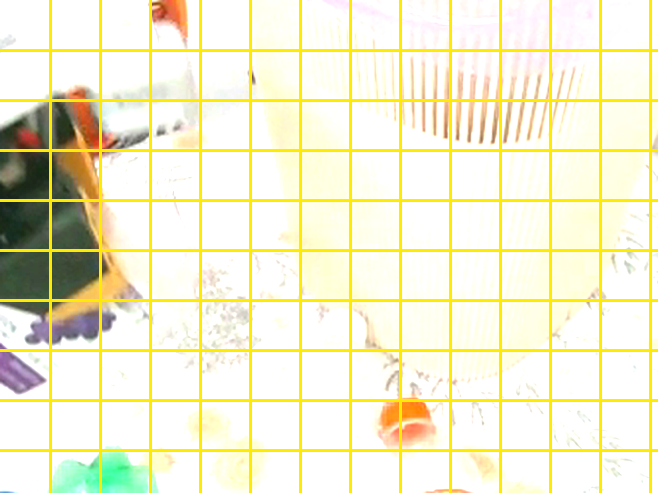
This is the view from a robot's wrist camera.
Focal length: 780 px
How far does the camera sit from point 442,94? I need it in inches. The distance from the camera to point 442,94 is 14.3 inches.
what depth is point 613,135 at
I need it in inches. The picture puts point 613,135 at a depth of 16.2 inches.
